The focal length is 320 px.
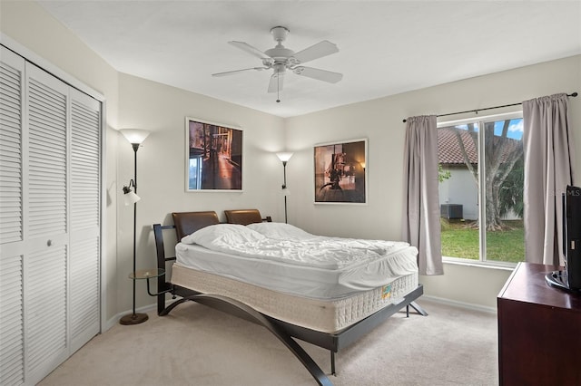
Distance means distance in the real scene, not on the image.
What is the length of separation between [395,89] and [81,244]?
3.97 m

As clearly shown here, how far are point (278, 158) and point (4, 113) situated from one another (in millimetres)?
3860

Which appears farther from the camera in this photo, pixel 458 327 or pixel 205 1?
pixel 458 327

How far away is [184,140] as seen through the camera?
13.7 feet

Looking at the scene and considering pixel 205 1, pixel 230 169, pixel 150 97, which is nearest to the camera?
pixel 205 1

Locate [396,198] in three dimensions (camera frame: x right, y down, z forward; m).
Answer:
(1.45, 0.08, 4.34)

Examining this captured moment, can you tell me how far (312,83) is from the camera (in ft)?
13.0

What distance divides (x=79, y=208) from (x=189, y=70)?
183cm

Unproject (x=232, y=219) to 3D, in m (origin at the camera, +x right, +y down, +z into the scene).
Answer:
(-0.82, 0.38, 4.52)

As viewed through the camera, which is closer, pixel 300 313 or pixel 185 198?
pixel 300 313

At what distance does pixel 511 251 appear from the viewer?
3.68 metres

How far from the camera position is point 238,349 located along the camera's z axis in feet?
9.19

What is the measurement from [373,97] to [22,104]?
12.7ft

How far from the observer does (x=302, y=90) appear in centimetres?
419

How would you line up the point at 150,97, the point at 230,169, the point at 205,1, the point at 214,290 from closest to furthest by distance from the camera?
the point at 205,1 → the point at 214,290 → the point at 150,97 → the point at 230,169

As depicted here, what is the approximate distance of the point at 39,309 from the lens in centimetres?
232

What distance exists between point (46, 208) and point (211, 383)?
1.81m

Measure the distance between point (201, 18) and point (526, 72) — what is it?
3.37 metres

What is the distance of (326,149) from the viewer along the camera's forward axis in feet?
16.7

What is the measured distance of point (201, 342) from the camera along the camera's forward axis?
2.95 m

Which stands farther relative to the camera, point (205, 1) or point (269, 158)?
point (269, 158)

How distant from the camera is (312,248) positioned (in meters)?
3.23

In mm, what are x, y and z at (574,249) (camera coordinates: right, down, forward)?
(1433, 287, 1595)
